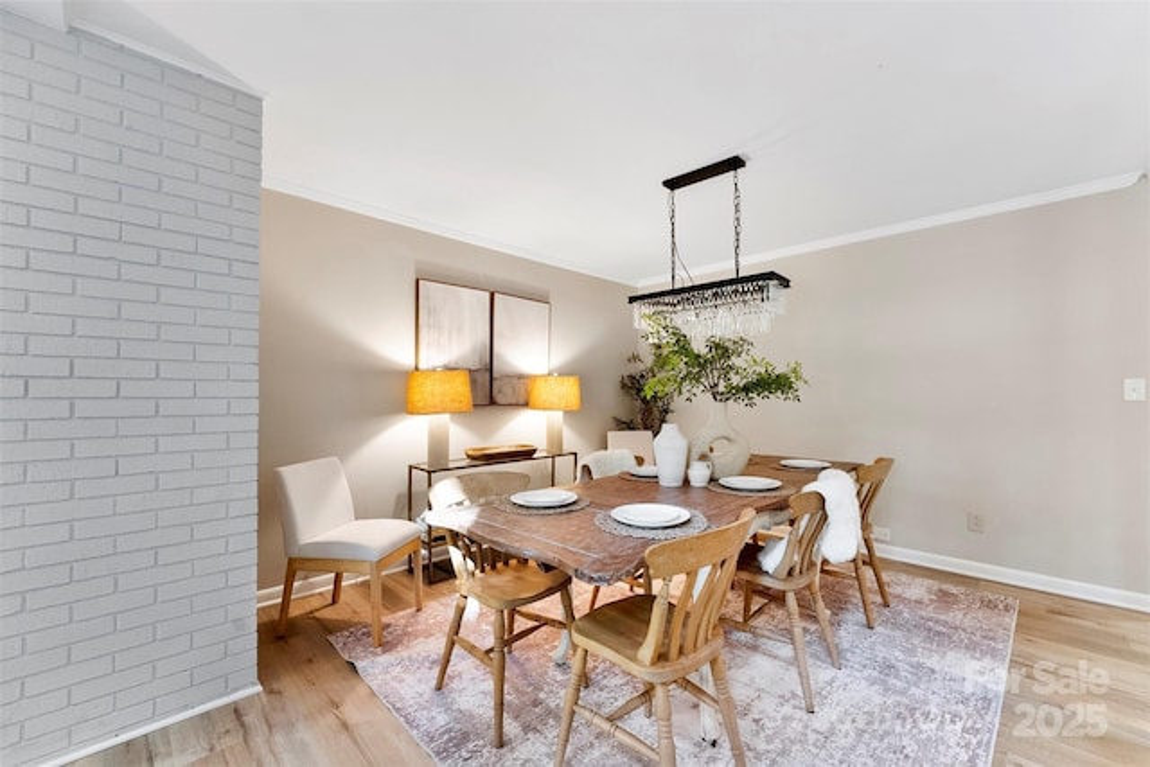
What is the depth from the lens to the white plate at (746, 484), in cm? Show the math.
Edges: (717, 482), (782, 485)
Real size across the view ≈ 30.8 cm
Apparent size = sqrt((782 - 717)^2 + (485 - 482)^2) = 65 px
Focal length ≈ 480 px
Distance from the camera = focal length * real size / apparent size = 480 * 30.8 / 65 = 227.4 cm
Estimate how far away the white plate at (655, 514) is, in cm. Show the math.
Edges: (610, 515), (691, 515)
Real size across the view ≈ 29.5 cm
Apparent size = 691 - 610 = 81 px
Distance from the camera = focal length * real size / apparent size = 480 * 29.5 / 81 = 174.8 cm
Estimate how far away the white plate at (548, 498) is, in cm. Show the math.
Edges: (508, 498), (578, 498)
Real size across the view ≈ 28.9 cm
Apparent size = 578 - 508 = 70 px
Distance from the camera = focal length * real size / apparent size = 480 * 28.9 / 70 = 198.2 cm
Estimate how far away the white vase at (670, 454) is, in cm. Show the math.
Edges: (670, 422), (670, 487)
Real size across the view ≈ 31.8 cm
Apparent size = 487 - 422 = 65 px
Distance from the camera = focal length * real size / apparent size = 480 * 31.8 / 65 = 234.8 cm
